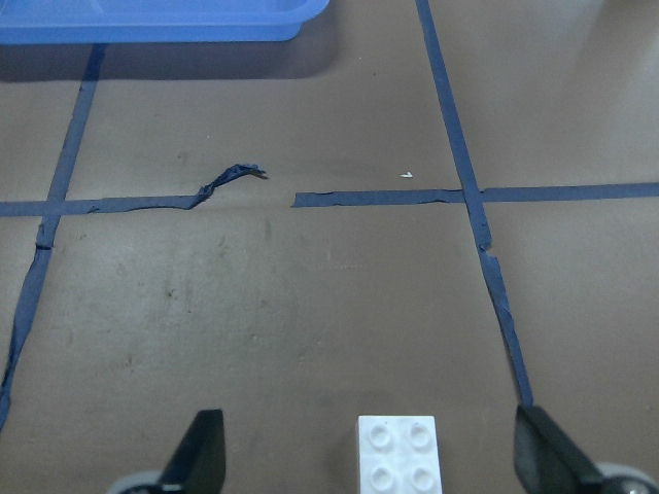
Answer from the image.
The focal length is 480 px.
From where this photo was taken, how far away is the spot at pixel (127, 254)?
Approximately 25.3 centimetres.
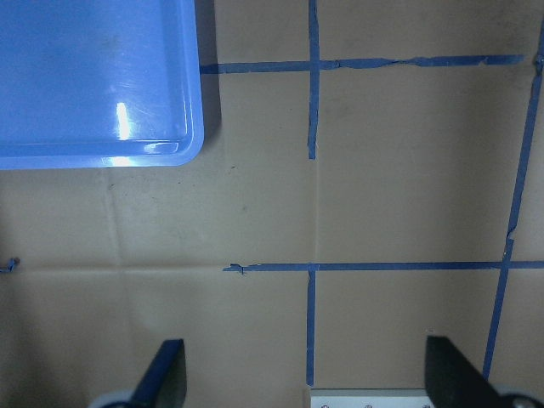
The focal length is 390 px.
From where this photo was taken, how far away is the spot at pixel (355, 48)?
Approximately 41.2 centimetres.
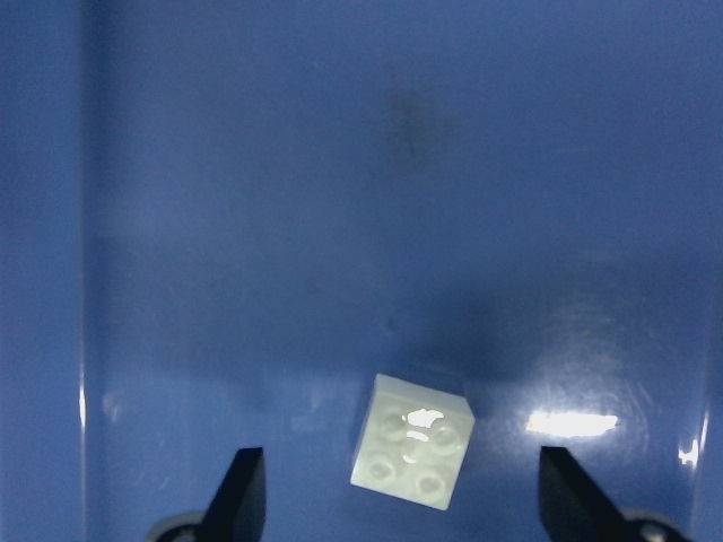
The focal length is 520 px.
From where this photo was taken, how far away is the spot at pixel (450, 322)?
Approximately 18.2 centimetres.
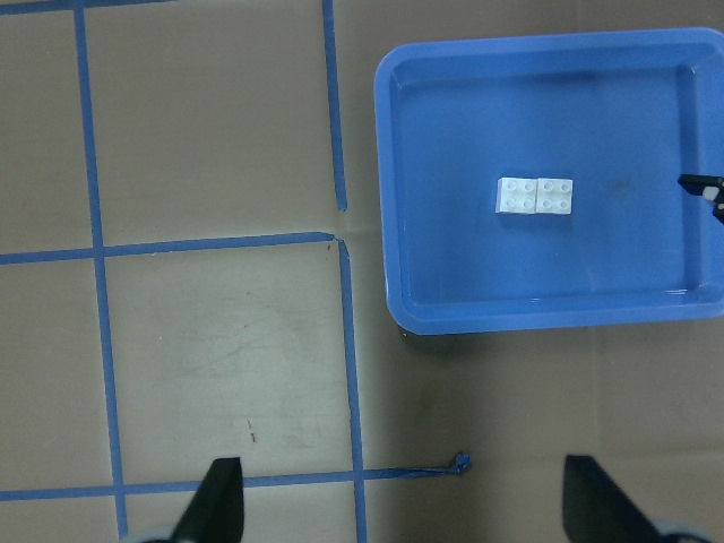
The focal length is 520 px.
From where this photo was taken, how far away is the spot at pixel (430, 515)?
Approximately 52.3 centimetres.
